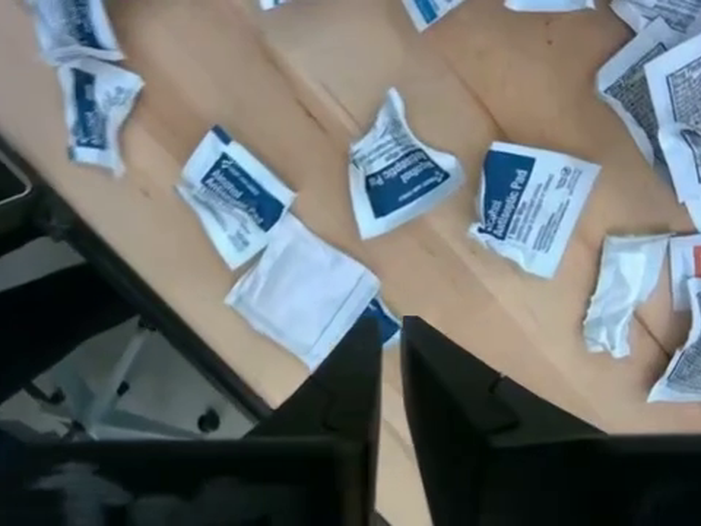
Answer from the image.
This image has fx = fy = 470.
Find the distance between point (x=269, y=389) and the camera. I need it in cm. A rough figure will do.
About 26 centimeters.
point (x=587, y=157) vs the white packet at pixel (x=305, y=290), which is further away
The white packet at pixel (x=305, y=290) is further.
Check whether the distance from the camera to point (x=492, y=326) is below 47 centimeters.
yes
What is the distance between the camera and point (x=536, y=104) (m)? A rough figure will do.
Estimated at 0.17 meters.
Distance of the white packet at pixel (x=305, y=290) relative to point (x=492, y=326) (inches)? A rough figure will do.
Best guess: 3 inches.
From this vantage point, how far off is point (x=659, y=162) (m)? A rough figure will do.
Maybe 0.16 meters.
